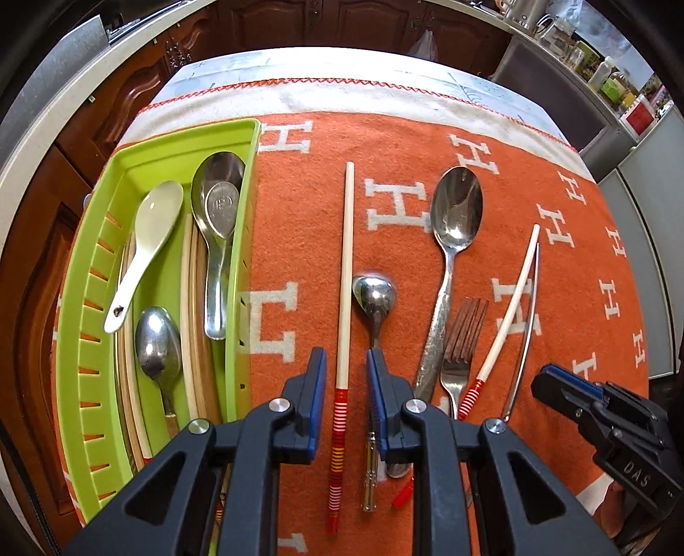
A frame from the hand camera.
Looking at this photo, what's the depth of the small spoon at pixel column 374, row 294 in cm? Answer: 14.3 centimetres
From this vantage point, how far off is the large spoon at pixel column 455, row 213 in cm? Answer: 15.7 centimetres
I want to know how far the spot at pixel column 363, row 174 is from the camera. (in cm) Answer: 17.8 centimetres
